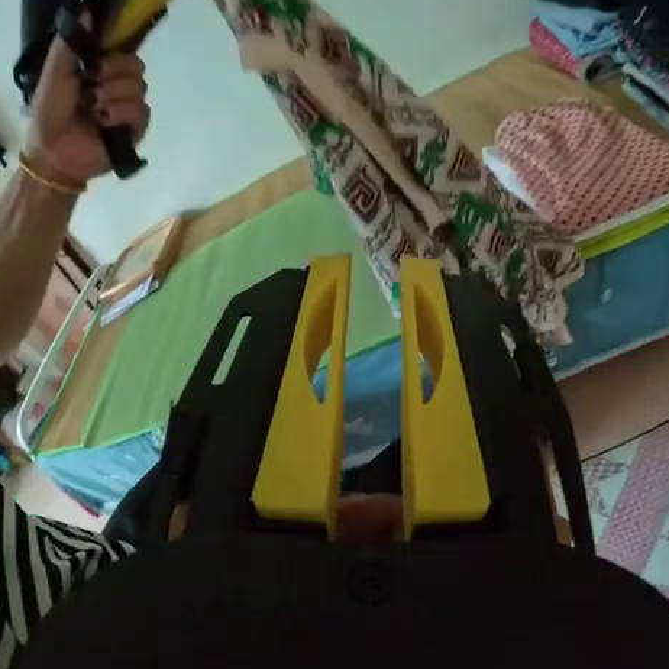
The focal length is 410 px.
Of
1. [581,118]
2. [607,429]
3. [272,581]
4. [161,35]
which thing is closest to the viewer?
[272,581]

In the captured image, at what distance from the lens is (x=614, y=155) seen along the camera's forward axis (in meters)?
0.603

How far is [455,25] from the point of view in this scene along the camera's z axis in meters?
1.163

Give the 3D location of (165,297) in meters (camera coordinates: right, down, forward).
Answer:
(-0.573, -0.113, 1.321)

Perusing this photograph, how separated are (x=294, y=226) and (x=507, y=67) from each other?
101.1 centimetres

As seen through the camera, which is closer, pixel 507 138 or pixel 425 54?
pixel 507 138

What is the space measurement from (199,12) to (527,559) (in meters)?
1.684

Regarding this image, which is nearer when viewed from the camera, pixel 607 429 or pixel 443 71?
pixel 607 429

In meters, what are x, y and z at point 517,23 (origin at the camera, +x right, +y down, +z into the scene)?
(0.677, -1.146, 1.132)

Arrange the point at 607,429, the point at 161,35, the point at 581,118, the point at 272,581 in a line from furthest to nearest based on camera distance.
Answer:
the point at 161,35 → the point at 607,429 → the point at 581,118 → the point at 272,581

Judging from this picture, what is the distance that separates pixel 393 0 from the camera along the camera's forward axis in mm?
1108

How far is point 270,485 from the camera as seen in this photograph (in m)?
0.067

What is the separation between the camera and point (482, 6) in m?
1.101

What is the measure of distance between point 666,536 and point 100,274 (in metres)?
2.278

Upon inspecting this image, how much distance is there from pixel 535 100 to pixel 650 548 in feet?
4.059

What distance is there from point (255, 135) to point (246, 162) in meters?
0.126

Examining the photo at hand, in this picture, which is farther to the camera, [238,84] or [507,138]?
[238,84]

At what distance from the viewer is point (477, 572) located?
0.050 metres

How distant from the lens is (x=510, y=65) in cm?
120.1

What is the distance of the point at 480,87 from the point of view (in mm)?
1209

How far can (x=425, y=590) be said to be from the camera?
1.92 inches

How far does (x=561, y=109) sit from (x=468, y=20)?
76.4cm

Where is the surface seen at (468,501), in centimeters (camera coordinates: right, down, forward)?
(2.2, 2.8, 6.3)
